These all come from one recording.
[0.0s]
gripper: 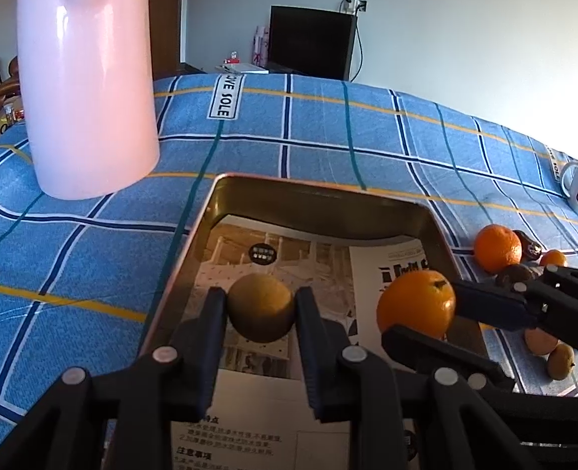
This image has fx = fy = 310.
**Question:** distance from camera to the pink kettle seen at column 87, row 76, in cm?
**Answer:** 17.0

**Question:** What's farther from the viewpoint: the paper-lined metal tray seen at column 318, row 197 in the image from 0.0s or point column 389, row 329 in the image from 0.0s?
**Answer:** paper-lined metal tray seen at column 318, row 197 in the image from 0.0s

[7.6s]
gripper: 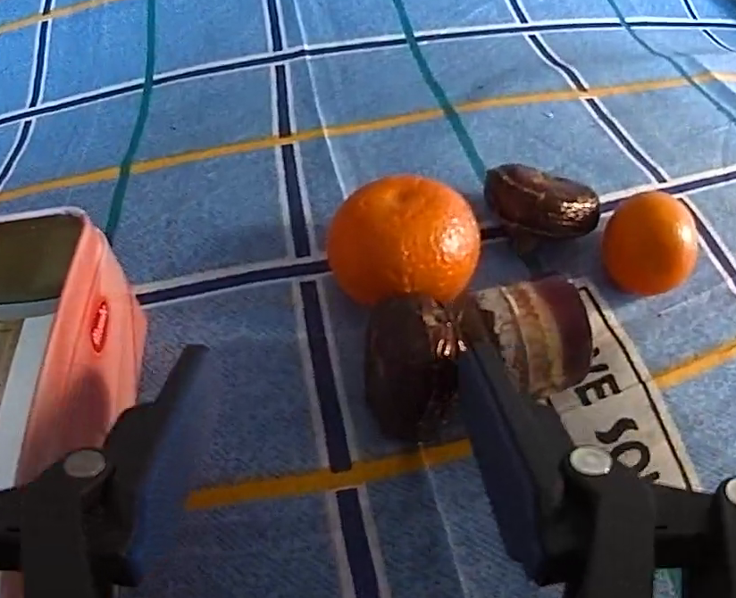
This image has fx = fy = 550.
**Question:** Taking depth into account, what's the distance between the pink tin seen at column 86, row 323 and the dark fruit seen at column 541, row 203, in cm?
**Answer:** 14.2

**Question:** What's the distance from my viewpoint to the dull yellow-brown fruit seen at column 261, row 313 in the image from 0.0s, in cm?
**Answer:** 10.4

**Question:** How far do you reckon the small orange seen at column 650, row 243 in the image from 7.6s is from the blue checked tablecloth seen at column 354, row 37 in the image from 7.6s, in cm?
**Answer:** 21.2

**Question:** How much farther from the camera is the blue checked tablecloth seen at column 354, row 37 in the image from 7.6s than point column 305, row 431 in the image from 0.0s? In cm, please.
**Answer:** 16.7

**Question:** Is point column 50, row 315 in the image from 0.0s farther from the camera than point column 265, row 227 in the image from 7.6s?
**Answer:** No

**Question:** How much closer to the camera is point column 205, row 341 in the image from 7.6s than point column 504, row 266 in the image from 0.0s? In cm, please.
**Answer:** 3.4

